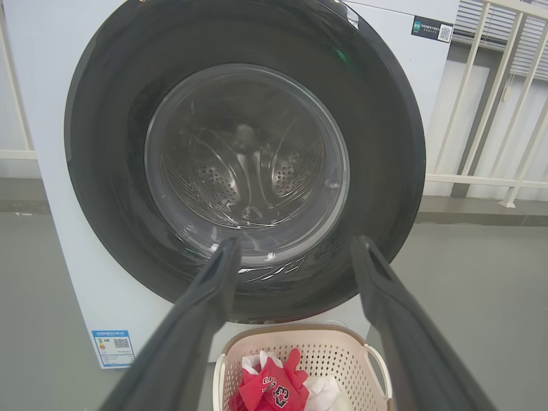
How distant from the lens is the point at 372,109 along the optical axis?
33.7cm

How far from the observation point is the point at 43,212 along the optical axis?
1.138 meters

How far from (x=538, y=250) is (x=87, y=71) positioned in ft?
5.538

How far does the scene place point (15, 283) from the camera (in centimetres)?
82.4

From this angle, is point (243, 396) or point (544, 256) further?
point (544, 256)

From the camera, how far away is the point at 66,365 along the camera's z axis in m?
0.615

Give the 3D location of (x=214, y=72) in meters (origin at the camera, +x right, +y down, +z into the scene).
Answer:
(-0.077, -0.174, 0.365)

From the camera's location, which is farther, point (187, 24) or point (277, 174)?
point (277, 174)

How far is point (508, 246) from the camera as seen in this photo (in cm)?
118.2

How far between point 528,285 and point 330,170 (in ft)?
3.415

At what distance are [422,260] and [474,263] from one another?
21.9 cm

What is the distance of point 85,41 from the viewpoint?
1.127ft

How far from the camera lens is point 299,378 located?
49.3 cm

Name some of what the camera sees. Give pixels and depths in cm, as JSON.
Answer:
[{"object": "perforated steel drum", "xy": [247, 171], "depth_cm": 47.4}]

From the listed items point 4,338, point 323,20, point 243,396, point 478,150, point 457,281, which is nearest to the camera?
point 323,20

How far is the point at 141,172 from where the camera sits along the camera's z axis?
42.2cm

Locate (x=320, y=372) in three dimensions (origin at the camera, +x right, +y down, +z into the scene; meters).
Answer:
(0.097, 0.347, 0.576)

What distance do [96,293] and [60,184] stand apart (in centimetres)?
20.3
